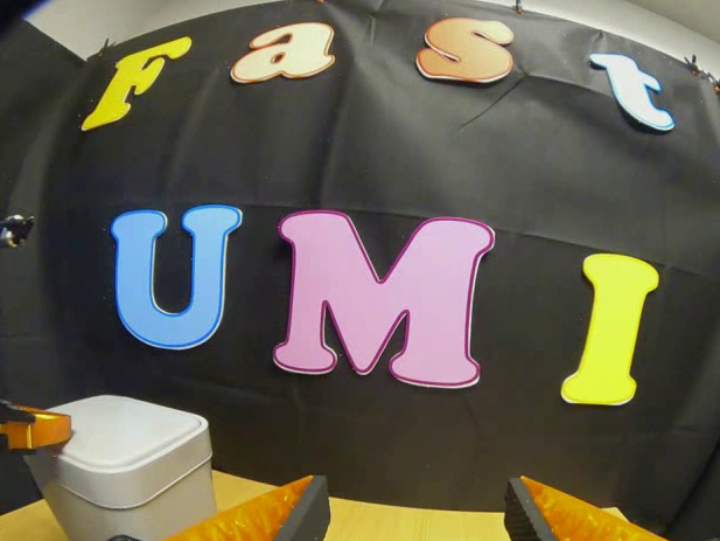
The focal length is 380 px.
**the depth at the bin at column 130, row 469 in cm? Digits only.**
24.5

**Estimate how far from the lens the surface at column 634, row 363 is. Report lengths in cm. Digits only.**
51.5

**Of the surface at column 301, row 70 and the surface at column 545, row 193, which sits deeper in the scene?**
surface at column 301, row 70

